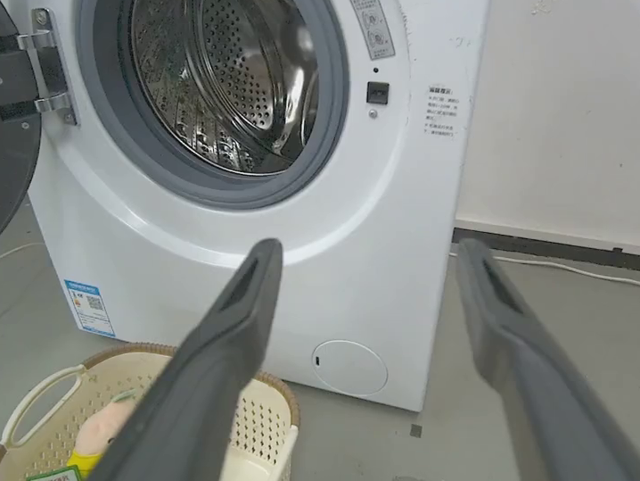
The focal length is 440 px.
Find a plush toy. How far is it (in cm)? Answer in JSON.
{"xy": [103, 424], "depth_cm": 46.5}
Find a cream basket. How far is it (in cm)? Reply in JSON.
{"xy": [127, 366], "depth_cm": 57.0}
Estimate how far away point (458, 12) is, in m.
0.377
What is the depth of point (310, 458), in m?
0.605
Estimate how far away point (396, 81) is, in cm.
43.6
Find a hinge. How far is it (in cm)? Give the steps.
Pixel: (40, 42)
Endpoints: (31, 17), (55, 112)
Size in the image = √((55 - 31)² + (112 - 17)²) = 98 px
Physical size ≈ 11.1 cm
Distance from the camera = focal length × physical size / size in the image = 440 × 11.1 / 98 = 49.8 cm
